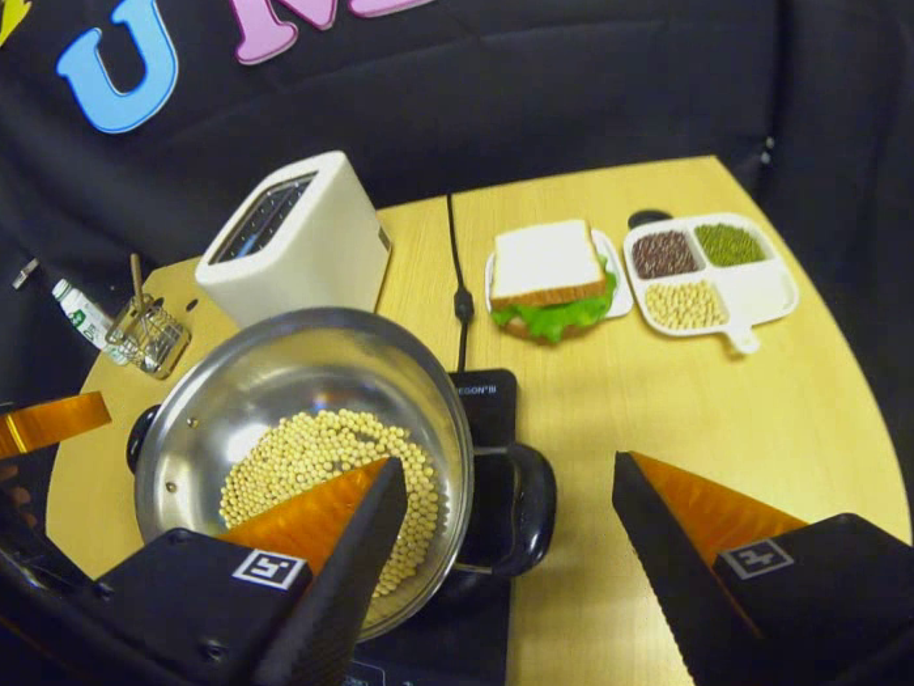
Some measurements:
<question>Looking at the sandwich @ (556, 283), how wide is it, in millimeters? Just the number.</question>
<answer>108</answer>
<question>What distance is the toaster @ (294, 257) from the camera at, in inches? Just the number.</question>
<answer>12.7</answer>
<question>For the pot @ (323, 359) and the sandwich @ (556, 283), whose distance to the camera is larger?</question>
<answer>sandwich</answer>
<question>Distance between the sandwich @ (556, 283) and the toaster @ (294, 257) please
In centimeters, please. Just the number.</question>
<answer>22.1</answer>
